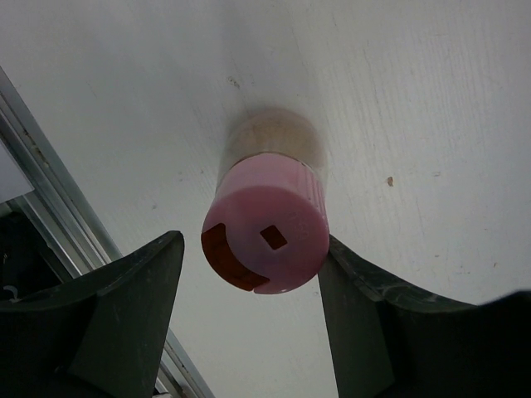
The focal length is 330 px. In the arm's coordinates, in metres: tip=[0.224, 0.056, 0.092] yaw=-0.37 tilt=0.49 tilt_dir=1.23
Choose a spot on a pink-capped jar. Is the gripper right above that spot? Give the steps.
Pink-capped jar: at (267, 224)
Where the gripper would land: (247, 238)
Error right in the picture ≈ 0.009 m
Error up in the picture ≈ 0.023 m
Picture right, in the arm's axes = (cos(yaw), sin(yaw)) = (cos(-0.37), sin(-0.37)) = (0.932, -0.362)
Picture up, in the arm's axes = (-sin(yaw), cos(yaw)) = (0.362, 0.932)
Move = error right × picture right + error up × picture up = 0.009 × (0.932, -0.362) + 0.023 × (0.362, 0.932) = (0.017, 0.018) m
Goal = tip + move = (0.224, 0.056) + (0.017, 0.018) = (0.241, 0.074) m
Distance to move = √(0.017² + 0.018²) = 0.025 m
Lined up (within 0.02 m)? 0.025 ≥ 0.02, so no
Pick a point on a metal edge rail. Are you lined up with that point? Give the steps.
Metal edge rail: at (50, 166)
Where the gripper would land: (247, 238)
Error right in the picture ≈ -0.148 m
Error up in the picture ≈ 0.008 m
Picture right, in the arm's axes = (cos(yaw), sin(yaw)) = (cos(-0.37), sin(-0.37)) = (0.932, -0.362)
Picture up, in the arm's axes = (-sin(yaw), cos(yaw)) = (0.362, 0.932)
Move = error right × picture right + error up × picture up = -0.148 × (0.932, -0.362) + 0.008 × (0.362, 0.932) = (-0.135, 0.061) m
Goal = tip + move = (0.224, 0.056) + (-0.135, 0.061) = (0.089, 0.117) m
Distance to move = √((-0.135)² + 0.061²) = 0.148 m
Lined up (within 0.02 m)? 0.148 ≥ 0.02, so no
